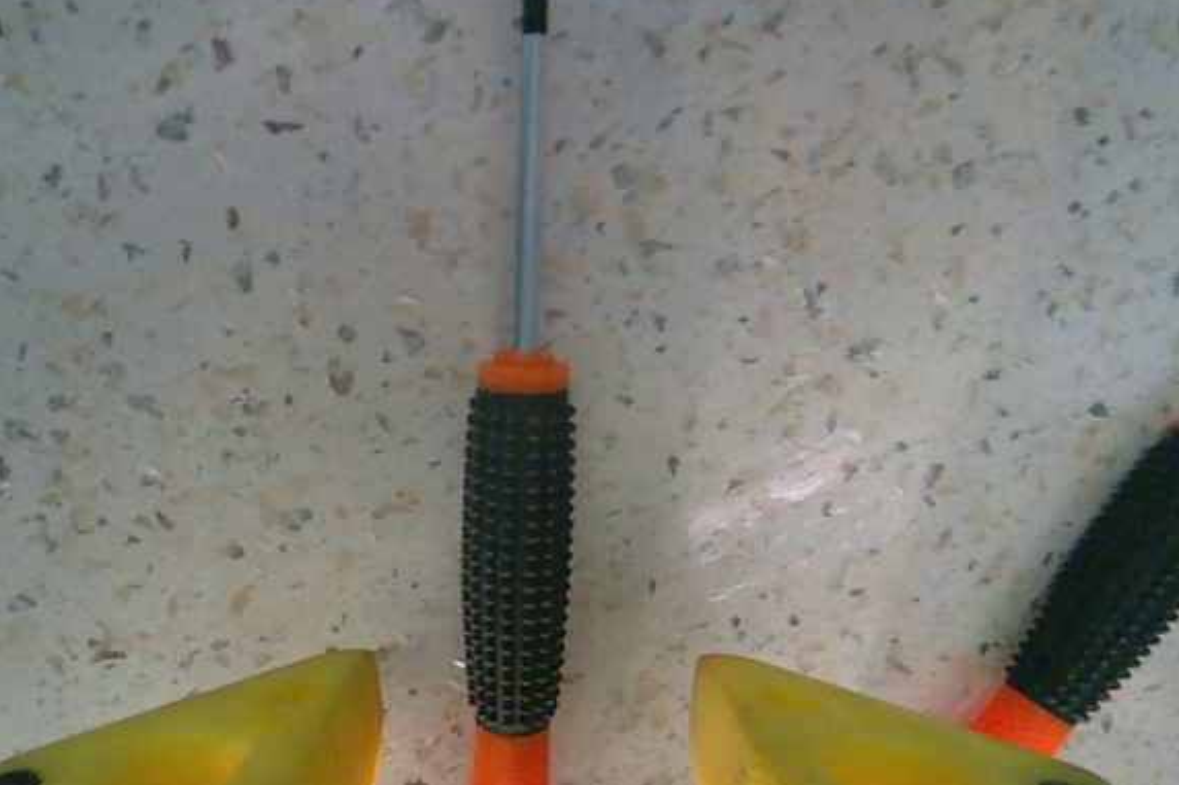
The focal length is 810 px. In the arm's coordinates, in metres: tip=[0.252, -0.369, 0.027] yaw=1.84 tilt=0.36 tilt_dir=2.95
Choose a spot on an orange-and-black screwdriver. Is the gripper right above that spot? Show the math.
Orange-and-black screwdriver: pixel (520, 571)
Spot straight below the gripper: (528, 679)
Gap right in the image ~ -0.001 m
Gap up in the image ~ 0.014 m
Image right, in the arm's axes = (cos(yaw), sin(yaw)) = (cos(1.84), sin(1.84)) = (-0.266, 0.964)
Image up, in the arm's axes = (-sin(yaw), cos(yaw)) = (-0.964, -0.266)
Move = gap right * image right + gap up * image up = -0.001 * (-0.266, 0.964) + 0.014 * (-0.964, -0.266) = (-0.013, -0.005) m
Target = tip + move = (0.252, -0.369) + (-0.013, -0.005) = (0.239, -0.374) m
Distance to move = sqrt((-0.013)**2 + (-0.005)**2) = 0.014 m
Lined up (within 0.02 m)? 0.014 < 0.02, so yes
